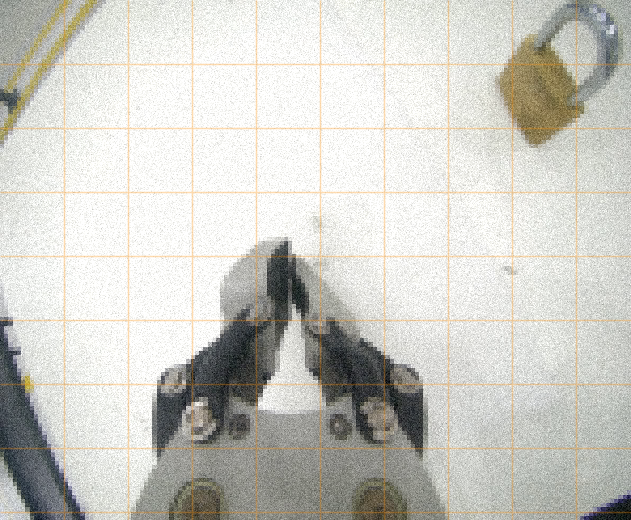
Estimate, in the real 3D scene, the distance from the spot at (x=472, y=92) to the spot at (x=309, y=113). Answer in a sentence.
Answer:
The Euclidean distance from the spot at (x=472, y=92) to the spot at (x=309, y=113) measures 9.8 centimeters.
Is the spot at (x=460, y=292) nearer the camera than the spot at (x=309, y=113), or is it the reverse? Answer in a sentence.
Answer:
Between the spot at (x=460, y=292) and the spot at (x=309, y=113), the one closer to the camera is the spot at (x=460, y=292).
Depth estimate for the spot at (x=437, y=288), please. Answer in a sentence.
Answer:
Along the camera's viewing axis, the spot at (x=437, y=288) is 13.5 centimeters out.
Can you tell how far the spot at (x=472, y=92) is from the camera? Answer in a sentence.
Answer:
The camera sees the spot at (x=472, y=92) at a depth of 13.0 centimeters.
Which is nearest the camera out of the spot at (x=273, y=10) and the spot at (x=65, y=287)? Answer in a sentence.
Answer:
Of the spot at (x=273, y=10) and the spot at (x=65, y=287), the shallower in depth is the spot at (x=273, y=10).
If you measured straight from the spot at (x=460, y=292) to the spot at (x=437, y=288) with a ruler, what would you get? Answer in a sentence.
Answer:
distance from the spot at (x=460, y=292) to the spot at (x=437, y=288) is roughly 1.2 centimeters
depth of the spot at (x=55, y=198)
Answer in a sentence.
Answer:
The picture puts the spot at (x=55, y=198) at a depth of 23.8 centimeters.
